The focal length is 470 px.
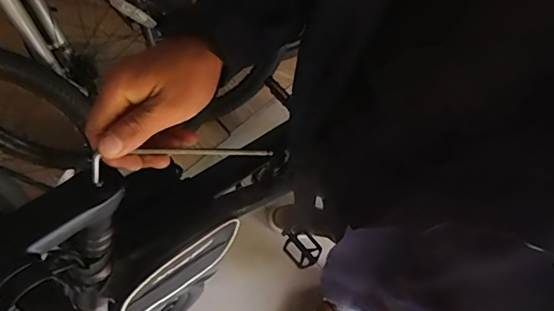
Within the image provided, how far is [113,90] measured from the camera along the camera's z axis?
37.6 cm

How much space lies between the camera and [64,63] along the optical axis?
1144 mm

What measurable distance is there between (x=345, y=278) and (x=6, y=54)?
0.794m

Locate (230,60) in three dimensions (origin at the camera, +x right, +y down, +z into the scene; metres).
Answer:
(-0.041, -0.083, 0.414)

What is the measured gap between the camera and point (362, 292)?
23.37 inches

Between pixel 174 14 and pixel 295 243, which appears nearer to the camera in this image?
pixel 174 14

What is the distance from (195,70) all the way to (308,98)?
19.2cm

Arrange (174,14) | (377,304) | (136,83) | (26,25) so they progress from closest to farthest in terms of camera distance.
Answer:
(136,83) → (377,304) → (26,25) → (174,14)

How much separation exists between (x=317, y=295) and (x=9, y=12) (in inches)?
43.26

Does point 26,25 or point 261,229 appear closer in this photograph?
point 26,25

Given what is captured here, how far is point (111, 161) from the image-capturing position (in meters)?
0.381

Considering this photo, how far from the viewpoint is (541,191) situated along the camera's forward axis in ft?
0.706

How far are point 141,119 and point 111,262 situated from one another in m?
0.242

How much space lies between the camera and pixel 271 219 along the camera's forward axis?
1442mm

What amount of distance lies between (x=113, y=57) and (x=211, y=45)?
854 millimetres

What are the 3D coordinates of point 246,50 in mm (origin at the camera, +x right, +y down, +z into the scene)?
(-27, -93, 416)

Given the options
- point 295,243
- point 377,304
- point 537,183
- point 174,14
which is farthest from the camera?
point 295,243

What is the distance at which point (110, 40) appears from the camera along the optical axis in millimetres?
1148

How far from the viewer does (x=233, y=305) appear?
4.728ft

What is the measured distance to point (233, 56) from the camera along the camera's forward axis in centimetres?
41.3

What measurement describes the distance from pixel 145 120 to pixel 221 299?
46.15 inches

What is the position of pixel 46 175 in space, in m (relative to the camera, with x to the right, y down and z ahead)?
(-0.564, 0.049, 1.140)
